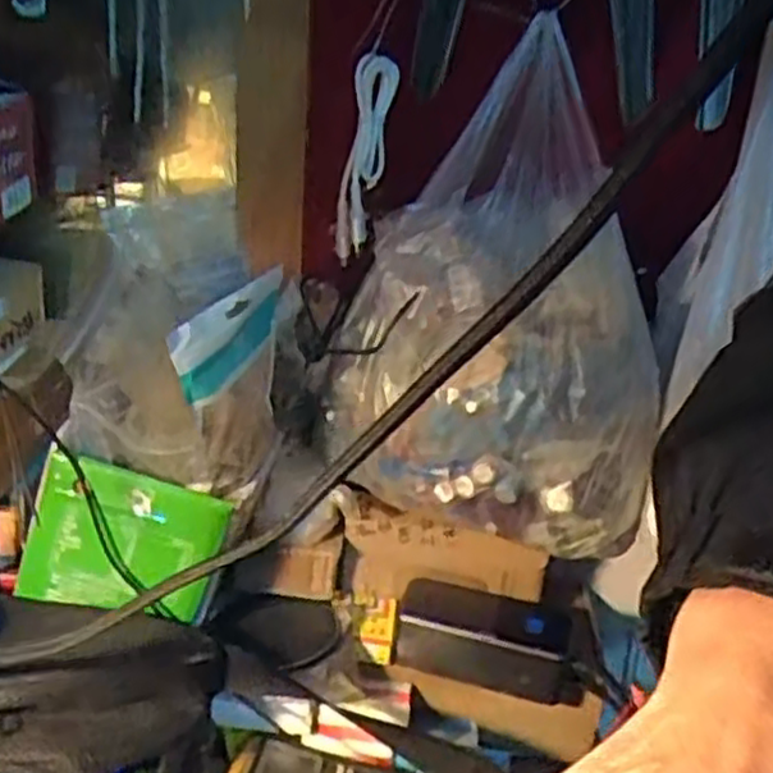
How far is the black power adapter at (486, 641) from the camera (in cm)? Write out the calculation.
Edges: (395, 635), (578, 678)
Physical size ≈ 14.6 cm
Size in pixels = √((578 - 395)² + (678 - 635)²) = 188 px
Focal length ≈ 890 px
Depth = focal length × physical size / size in pixels = 890 × 14.6 / 188 = 69.1 cm
